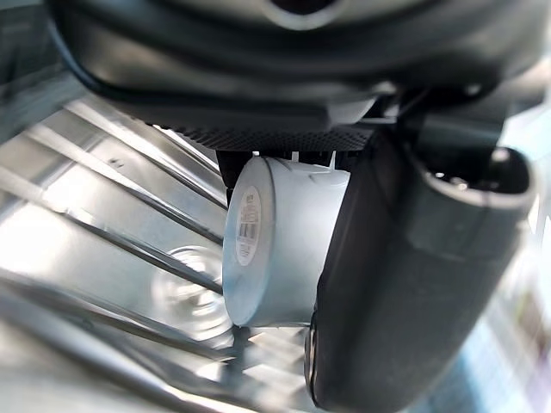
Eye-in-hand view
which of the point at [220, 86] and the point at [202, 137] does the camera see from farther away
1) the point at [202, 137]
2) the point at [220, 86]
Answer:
1
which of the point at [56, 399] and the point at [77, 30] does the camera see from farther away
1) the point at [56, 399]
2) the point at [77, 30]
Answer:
1
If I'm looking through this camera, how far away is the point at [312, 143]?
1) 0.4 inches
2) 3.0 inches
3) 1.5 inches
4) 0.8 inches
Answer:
2
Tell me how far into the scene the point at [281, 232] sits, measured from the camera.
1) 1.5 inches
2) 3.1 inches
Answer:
2
